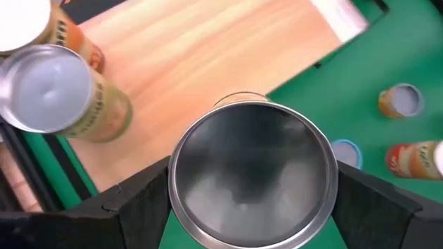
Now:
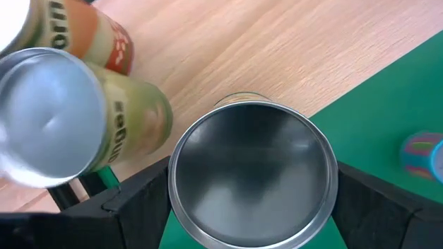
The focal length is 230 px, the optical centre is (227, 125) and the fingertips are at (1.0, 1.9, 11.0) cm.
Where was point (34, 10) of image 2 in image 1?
[51, 23]
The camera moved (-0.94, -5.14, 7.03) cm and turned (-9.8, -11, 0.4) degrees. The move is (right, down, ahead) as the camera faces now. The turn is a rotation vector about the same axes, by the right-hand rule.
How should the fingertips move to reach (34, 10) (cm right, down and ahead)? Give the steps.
Same point in image 1: (51, 23)
Lens distortion: small
Without the rotation = (51, 23) rotated by (9.8, 11, -0.4) degrees = (100, -11)
Disparity in x = 100 - 34 = 66 px
Pixels from centre = 100 - 227 = -127 px
Depth = (focal length * move right - pixels from centre * move ahead) / disparity = (230 * (-0.94) - (-127) * 7.03) / 66 = (-216.2 - (-892.81)) / 66 = 676.61 / 66 = 10.3 cm
Right of the camera = (x - centre x) * depth / focal length = (34 - 227) * 10.3 / 230 = -8.6 cm
Down from the camera = (y - centre y) * depth / focal length = (10 - 125) * 10.3 / 230 = -5.2 cm
From the fingertips = (right, down, depth) - fingertips = (-8.6, -5.2, 10.3) - (1.0, 1.9, 11.0) = (-9.6, -7.1, -0.7) cm
Would closing now pinch that exact spot? no
